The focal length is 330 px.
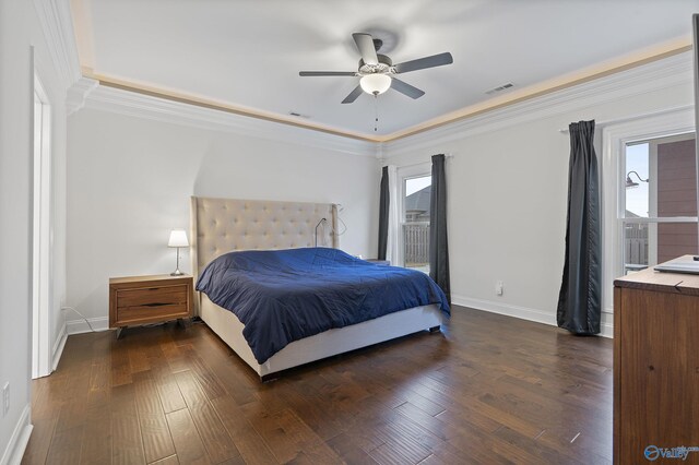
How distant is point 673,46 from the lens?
2.76 meters

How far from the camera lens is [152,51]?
282cm

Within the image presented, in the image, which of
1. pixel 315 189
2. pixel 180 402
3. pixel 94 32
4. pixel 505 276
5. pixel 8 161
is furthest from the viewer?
pixel 315 189

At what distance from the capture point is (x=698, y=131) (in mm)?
1149

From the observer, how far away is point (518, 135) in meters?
3.98

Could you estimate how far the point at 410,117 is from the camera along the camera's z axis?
4543 mm

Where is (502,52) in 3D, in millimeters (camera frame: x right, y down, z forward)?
(1332, -1560, 2838)

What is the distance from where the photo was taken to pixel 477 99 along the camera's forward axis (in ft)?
12.8

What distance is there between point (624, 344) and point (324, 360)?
2094mm

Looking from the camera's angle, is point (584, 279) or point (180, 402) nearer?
point (180, 402)

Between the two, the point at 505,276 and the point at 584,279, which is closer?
the point at 584,279

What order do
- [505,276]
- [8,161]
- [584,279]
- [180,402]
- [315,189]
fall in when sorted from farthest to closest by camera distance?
[315,189] > [505,276] > [584,279] > [180,402] > [8,161]

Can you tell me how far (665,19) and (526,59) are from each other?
35.6 inches

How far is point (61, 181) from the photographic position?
3.07 metres

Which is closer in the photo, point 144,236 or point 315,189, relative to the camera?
point 144,236

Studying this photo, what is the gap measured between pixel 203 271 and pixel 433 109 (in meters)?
3.48

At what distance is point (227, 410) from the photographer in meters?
1.96

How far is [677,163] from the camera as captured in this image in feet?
9.95

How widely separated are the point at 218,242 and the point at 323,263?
4.31 ft

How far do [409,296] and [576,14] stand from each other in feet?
8.34

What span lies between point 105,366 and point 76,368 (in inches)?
7.5

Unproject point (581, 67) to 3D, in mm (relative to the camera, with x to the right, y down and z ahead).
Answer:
(2213, -1578, 3117)

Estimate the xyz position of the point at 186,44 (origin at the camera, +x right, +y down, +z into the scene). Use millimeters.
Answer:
(-1349, -1557, 2701)
